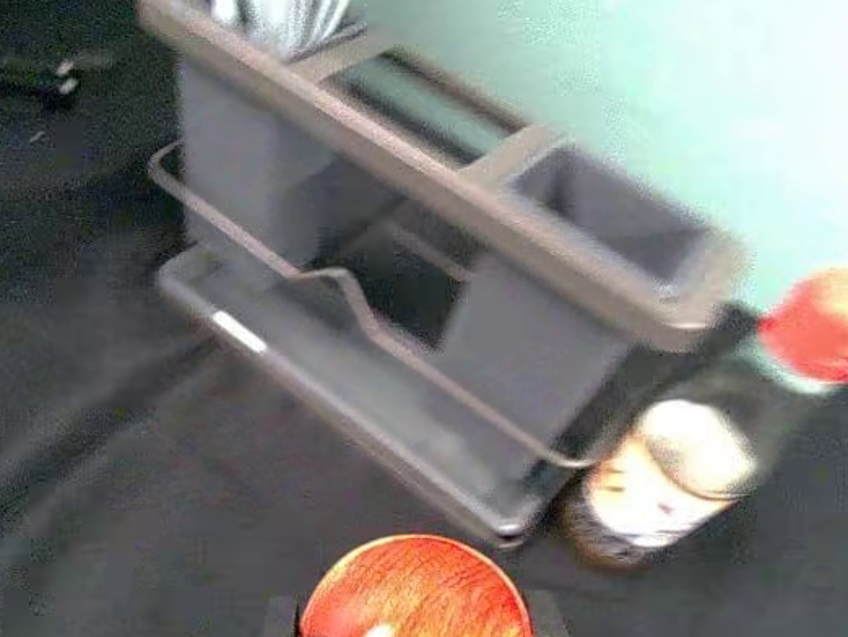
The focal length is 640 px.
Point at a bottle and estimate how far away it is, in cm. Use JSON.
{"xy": [704, 446], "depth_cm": 23.6}
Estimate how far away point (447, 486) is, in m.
0.302
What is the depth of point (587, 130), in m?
0.763
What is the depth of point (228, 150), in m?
0.275
